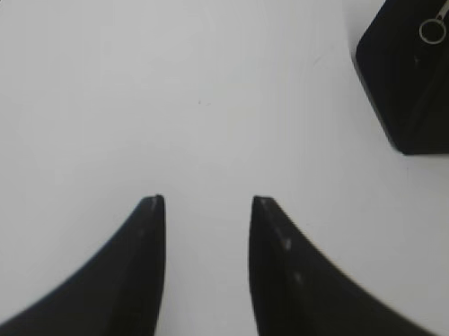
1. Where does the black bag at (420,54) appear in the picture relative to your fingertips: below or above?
The black bag at (420,54) appears above the fingertips in the picture.
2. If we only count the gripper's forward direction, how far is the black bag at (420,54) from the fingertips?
0.309 m in the pointing direction.
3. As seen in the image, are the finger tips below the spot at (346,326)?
No.
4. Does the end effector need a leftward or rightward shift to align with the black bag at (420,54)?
Hmm, right.
